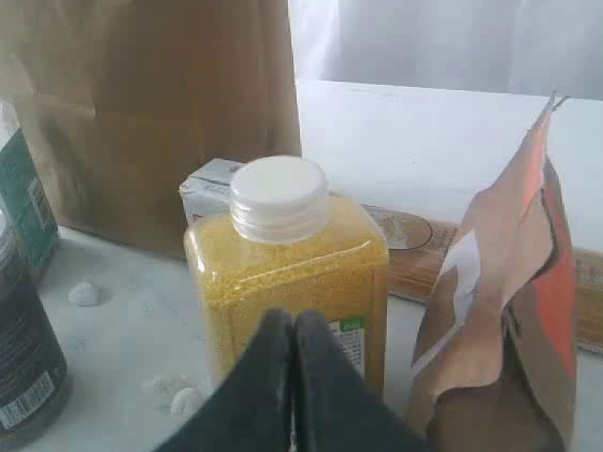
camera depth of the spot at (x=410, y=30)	735 millimetres
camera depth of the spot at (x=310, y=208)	206 millimetres
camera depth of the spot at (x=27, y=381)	287 millimetres
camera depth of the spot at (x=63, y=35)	317 millimetres
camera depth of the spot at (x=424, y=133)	598 millimetres
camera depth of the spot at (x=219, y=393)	83 millimetres
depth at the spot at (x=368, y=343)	251 millimetres
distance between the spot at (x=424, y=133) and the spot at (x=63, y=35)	398 millimetres
